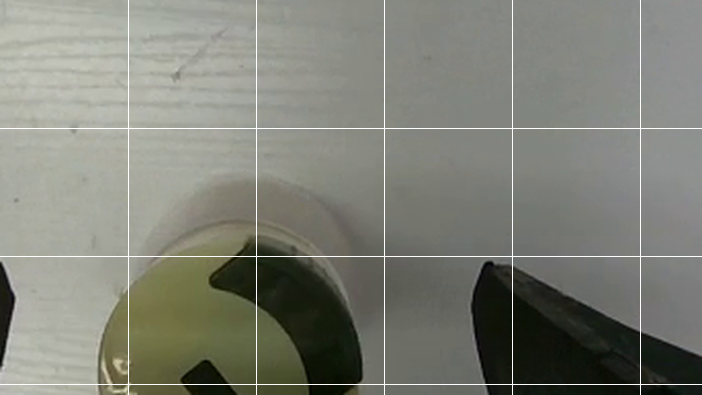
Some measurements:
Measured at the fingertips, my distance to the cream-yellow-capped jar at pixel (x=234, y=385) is 2.0cm.
